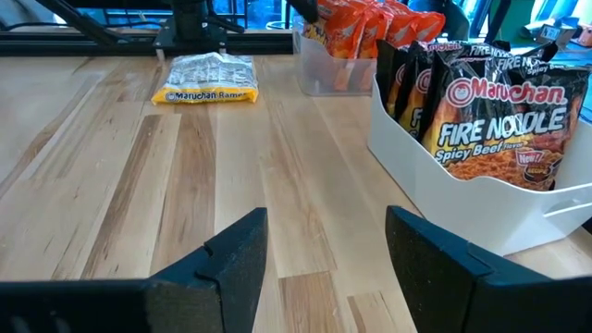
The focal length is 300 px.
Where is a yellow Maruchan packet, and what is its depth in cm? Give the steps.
Pixel: (210, 77)
Endpoints: (167, 78), (255, 77)
Size in the image = √((255 − 167)² + (78 − 77)²) = 88 px
Actual size ≈ 11.9 cm
Depth = focal length × actual size ÷ size in the image = 300 × 11.9 ÷ 88 = 40.6 cm
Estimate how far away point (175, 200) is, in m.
0.264
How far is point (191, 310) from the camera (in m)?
0.049
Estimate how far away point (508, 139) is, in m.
0.252
